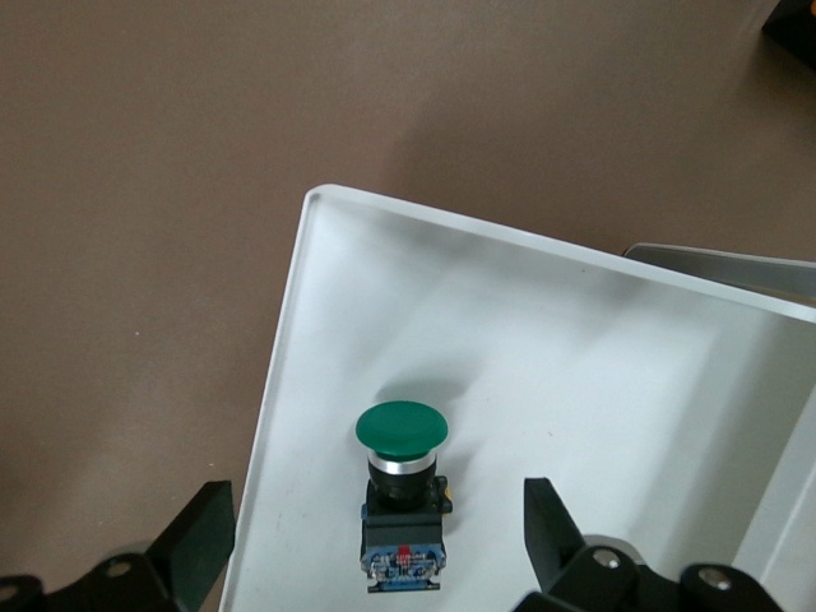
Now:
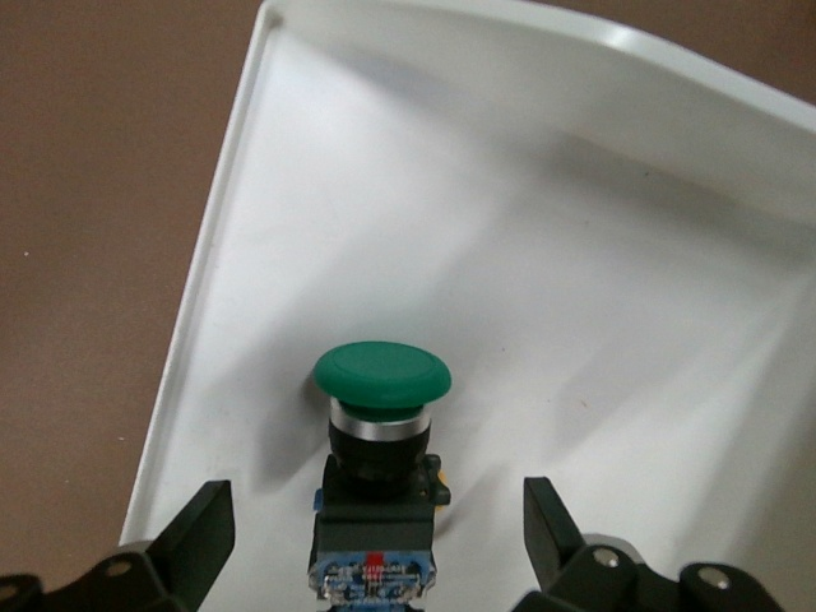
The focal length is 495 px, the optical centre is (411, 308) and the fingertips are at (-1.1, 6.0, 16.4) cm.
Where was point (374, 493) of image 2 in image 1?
[401, 507]
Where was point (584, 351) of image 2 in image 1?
[549, 397]
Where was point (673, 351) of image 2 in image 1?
[618, 392]
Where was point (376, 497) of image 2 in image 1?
[403, 509]
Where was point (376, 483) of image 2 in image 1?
[401, 501]
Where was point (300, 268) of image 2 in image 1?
[342, 353]
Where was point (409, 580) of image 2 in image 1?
[428, 564]
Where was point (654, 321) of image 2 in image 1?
[601, 372]
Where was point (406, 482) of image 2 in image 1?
[422, 498]
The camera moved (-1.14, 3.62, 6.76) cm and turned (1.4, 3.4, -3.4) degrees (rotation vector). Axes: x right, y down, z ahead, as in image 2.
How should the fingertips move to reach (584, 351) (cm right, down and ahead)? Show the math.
In image 1: (549, 397)
Lens distortion: small
With the camera's turn undone = (549, 397) rotated by (-1.4, -3.4, 3.4) degrees = (513, 415)
Shift in x = 513 − 584 = -71 px
Pixels from centre = 513 − 411 = 102 px
Depth = (focal length × move right − pixels from centre × move ahead) / shift = (495 × (-1.14) − 102 × 6.76) / (-71) = (-564.3 − 689.52) / (-71) = -1253.82 / (-71) = 17.7 cm
Right of the camera = (x − centre x) × depth / focal length = (584 − 411) × 17.7 / 495 = 6.2 cm
Down from the camera = (y − centre y) × depth / focal length = (351 − 308) × 17.7 / 495 = 1.5 cm
From the fingertips = (right, down, depth) − fingertips = (6.2, 1.5, 17.7) − (-1.1, 6.0, 16.4) = (7.3, -4.5, 1.3) cm
Between the fingers? no
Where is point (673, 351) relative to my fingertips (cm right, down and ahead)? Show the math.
In image 1: (618, 392)
Lens distortion: small
With the camera's turn undone = (618, 392) rotated by (-1.4, -3.4, 3.4) degrees = (580, 414)
Shift in x = 580 − 673 = -93 px
Pixels from centre = 580 − 411 = 169 px
Depth = (focal length × move right − pixels from centre × move ahead) / shift = (495 × (-1.14) − 169 × 6.76) / (-93) = (-564.3 − 1142.44) / (-93) = -1706.74 / (-93) = 18.4 cm
Right of the camera = (x − centre x) × depth / focal length = (673 − 411) × 18.4 / 495 = 9.7 cm
Down from the camera = (y − centre y) × depth / focal length = (351 − 308) × 18.4 / 495 = 1.6 cm
From the fingertips = (right, down, depth) − fingertips = (9.7, 1.6, 18.4) − (-1.1, 6.0, 16.4) = (10.8, -4.4, 2.0) cm
Between the fingers? no
